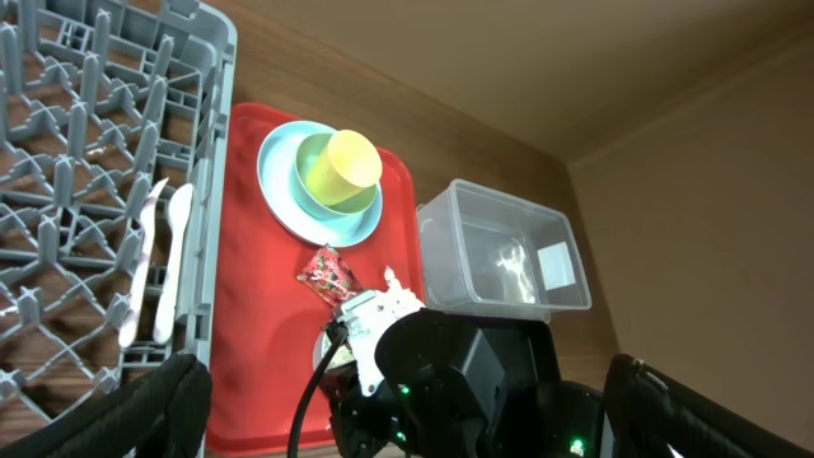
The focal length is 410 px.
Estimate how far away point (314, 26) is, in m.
0.646
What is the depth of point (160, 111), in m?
0.433
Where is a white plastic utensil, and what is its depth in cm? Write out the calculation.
Position in the image: (179, 205)
Edge pixels: (159, 343), (182, 185)
Size in the image = √((182 - 159)² + (343 - 185)²) = 160 px
Actual size ≈ 15.0 cm
Distance from the camera = focal length · actual size / size in the image = 410 · 15.0 / 160 = 38.4 cm
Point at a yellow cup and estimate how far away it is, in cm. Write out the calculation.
Position in the image: (346, 171)
Edge pixels: (305, 185), (374, 148)
Size in the image = √((374 - 305)² + (185 - 148)²) = 78 px
Actual size ≈ 9.6 cm
Distance from the camera = focal length · actual size / size in the image = 410 · 9.6 / 78 = 50.5 cm
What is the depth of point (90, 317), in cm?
35.2
